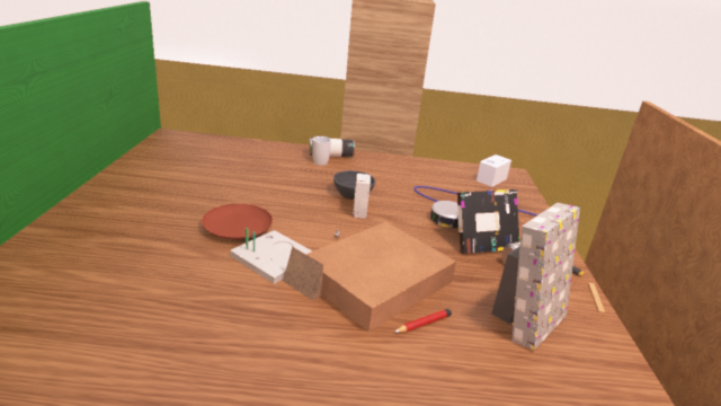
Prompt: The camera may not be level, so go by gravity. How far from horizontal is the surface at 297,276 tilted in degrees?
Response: 73 degrees

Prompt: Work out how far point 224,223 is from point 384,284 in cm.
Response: 41.4 cm

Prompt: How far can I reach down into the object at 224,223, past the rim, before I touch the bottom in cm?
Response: 1.5 cm

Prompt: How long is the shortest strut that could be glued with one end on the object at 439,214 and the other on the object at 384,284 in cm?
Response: 15.7 cm

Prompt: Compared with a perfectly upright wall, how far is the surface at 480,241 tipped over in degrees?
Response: 29 degrees

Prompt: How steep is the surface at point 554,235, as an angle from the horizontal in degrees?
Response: 79 degrees

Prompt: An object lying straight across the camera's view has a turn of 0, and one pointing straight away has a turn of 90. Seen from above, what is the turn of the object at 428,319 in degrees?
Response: 31 degrees

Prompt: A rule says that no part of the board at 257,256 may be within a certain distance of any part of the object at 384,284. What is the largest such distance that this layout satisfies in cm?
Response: 1.9 cm

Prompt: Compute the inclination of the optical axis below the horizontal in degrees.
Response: 27 degrees

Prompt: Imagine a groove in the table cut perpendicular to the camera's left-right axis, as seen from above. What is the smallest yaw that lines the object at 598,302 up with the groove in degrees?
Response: 9 degrees

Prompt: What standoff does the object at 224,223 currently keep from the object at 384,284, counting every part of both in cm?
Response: 15.3 cm

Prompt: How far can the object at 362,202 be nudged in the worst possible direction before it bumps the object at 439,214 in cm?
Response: 15.4 cm

